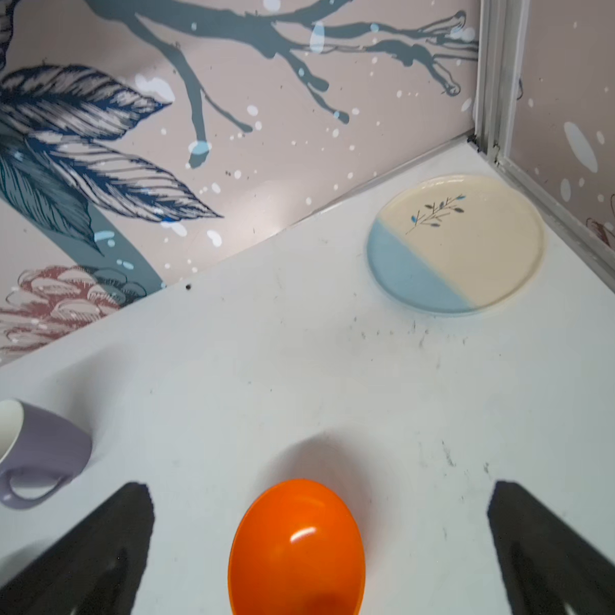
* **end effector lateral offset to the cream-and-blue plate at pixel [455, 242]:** 0.17 m to the right
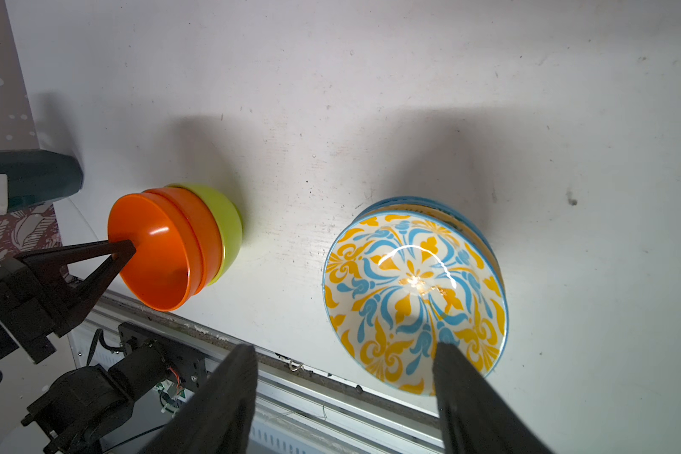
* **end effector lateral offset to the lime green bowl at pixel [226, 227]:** 0.12 m to the left
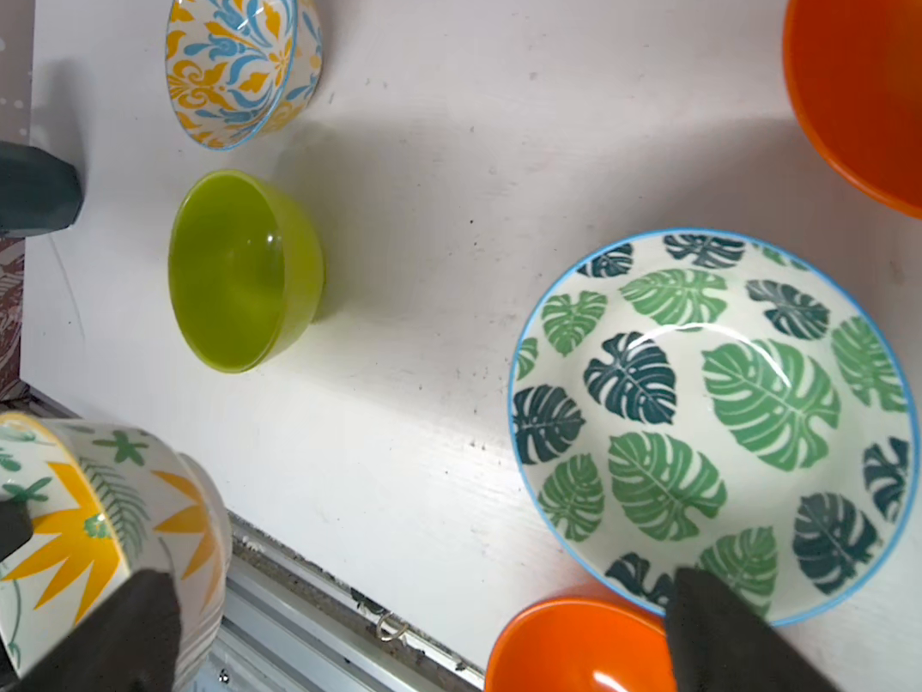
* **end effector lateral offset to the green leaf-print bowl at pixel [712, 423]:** 0.11 m to the right
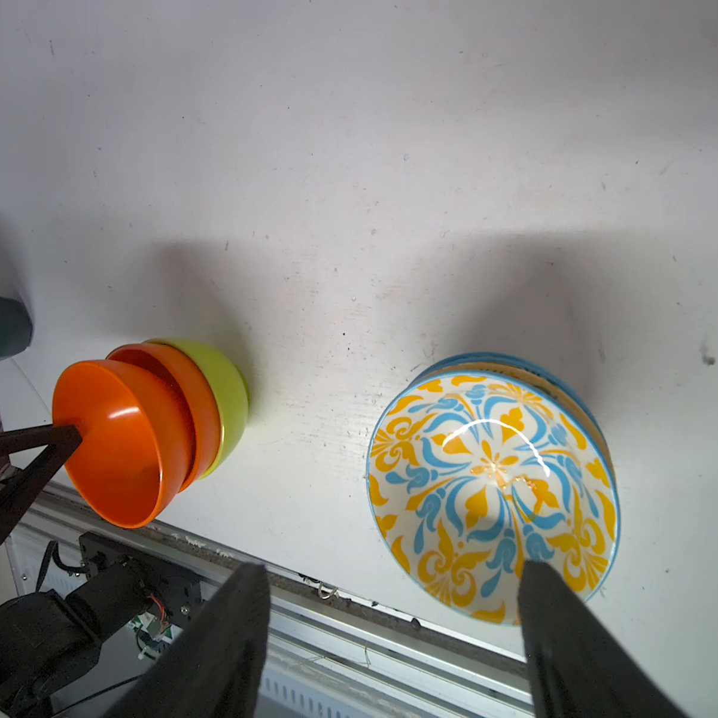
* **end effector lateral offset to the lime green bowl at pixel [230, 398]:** 0.13 m to the left
